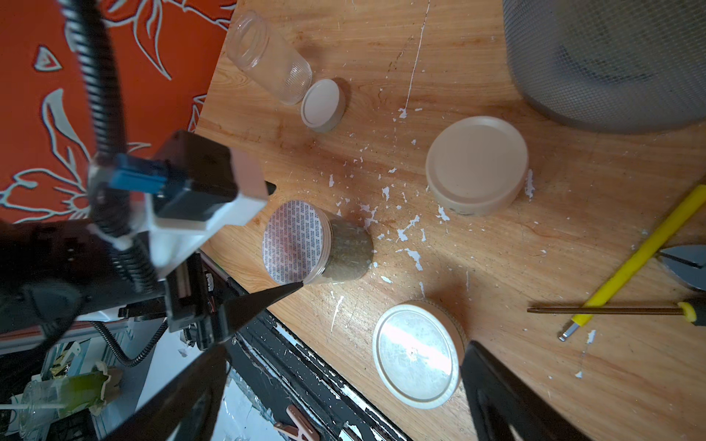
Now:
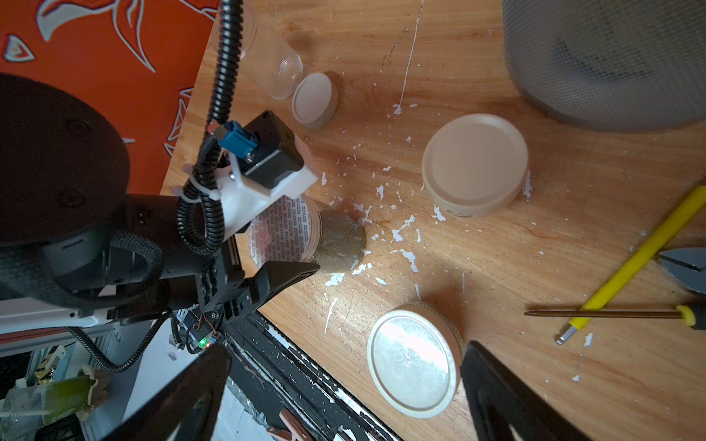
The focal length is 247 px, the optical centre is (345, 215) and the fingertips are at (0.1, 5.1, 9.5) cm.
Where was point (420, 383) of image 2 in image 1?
[424, 375]
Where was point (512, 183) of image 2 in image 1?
[512, 182]
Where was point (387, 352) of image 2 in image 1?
[392, 346]
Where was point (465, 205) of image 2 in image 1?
[467, 203]
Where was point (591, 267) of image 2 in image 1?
[592, 265]
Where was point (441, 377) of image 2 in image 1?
[444, 369]
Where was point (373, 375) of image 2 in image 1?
[378, 368]
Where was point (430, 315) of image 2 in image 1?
[434, 310]
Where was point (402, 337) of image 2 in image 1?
[406, 331]
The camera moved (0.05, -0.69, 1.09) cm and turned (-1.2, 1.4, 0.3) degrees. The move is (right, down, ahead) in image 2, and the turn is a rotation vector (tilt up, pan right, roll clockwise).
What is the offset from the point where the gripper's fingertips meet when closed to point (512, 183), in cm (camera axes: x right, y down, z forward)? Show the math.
In image 1: (512, 182)
Lens distortion: small
Corrected for the turn = (512, 182) rotated by (1.2, -1.4, -0.3) degrees = (504, 176)
Parallax in x = 504 - 512 = -8 px, too small to triangulate
Depth by eye ≈ 19.5 cm
Right of the camera ≈ 13.2 cm
Down from the camera ≈ -2.3 cm
From the fingertips = (right, down, depth) - fingertips = (13.2, -2.3, 19.5) - (0.1, 5.1, 9.5) = (13.1, -7.4, 10.0) cm
Between the fingers? no
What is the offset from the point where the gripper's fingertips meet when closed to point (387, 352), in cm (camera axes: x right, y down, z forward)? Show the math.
In image 1: (392, 346)
Lens distortion: small
Corrected for the turn = (392, 346) rotated by (1.2, -1.4, -0.3) degrees = (386, 339)
Parallax in y = 339 - 352 = -13 px
Pixels from centre = 339 - 215 = 124 px
Depth = (focal length × move down - pixels from centre × move ahead) / parallax = (247 × (-0.69) - 124 × 1.09) / (-13) = (-170.43 - 135.16) / (-13) = -305.59 / (-13) = 23.5 cm
Right of the camera ≈ 4.0 cm
Down from the camera ≈ 12.2 cm
From the fingertips = (right, down, depth) - fingertips = (4.0, 12.2, 23.5) - (0.1, 5.1, 9.5) = (3.9, 7.1, 14.0) cm
Between the fingers? no
